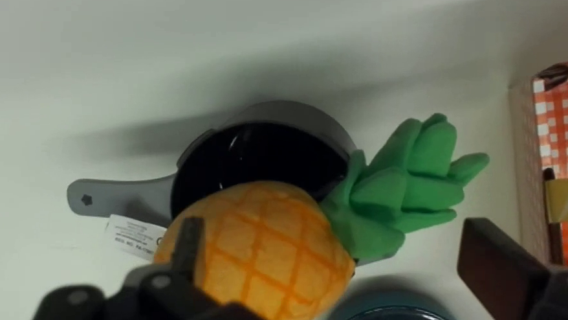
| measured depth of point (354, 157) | 244 millimeters |
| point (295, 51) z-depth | 329 millimeters |
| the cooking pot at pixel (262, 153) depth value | 256 millimeters |
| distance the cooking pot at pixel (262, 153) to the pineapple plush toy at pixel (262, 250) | 64 millimeters |
